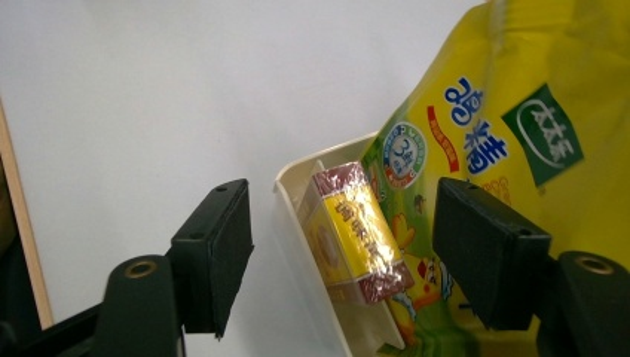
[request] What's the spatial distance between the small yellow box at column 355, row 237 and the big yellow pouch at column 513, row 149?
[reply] 7.1 cm
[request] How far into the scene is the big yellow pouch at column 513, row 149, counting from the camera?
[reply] 12.6 cm
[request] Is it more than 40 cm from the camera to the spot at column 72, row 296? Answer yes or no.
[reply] no
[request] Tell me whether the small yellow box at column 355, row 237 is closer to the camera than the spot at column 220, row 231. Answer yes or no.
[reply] no
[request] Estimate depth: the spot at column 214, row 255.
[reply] 7.0 cm
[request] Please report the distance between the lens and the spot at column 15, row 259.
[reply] 23.7 cm
